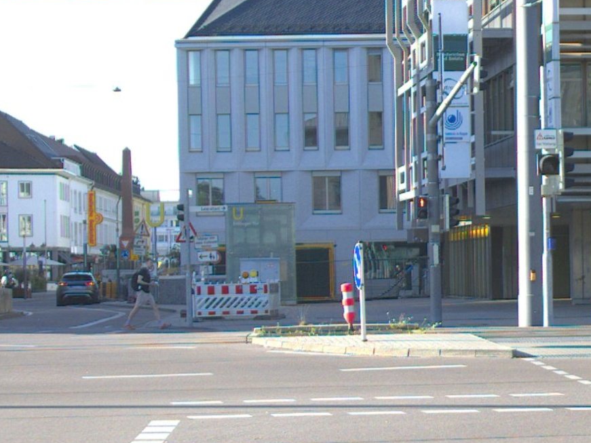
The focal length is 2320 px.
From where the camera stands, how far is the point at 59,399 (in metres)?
23.1

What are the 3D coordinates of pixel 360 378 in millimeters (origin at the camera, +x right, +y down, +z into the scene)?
(717, 1708, 25531)

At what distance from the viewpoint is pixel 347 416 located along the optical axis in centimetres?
2039

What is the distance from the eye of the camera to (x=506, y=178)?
219 ft

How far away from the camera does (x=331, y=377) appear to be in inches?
1009

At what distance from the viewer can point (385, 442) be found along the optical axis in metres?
18.0

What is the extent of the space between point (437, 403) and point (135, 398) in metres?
3.13

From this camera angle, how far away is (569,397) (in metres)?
22.8

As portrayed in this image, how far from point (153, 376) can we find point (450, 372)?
3344 millimetres

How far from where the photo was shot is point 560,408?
69.7 feet

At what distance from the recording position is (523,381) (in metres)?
24.7

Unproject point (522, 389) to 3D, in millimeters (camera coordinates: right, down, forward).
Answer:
(2333, 1709, 23752)

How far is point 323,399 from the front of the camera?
74.6 ft

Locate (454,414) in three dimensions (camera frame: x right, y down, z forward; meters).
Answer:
(1.42, 1.72, 20.73)
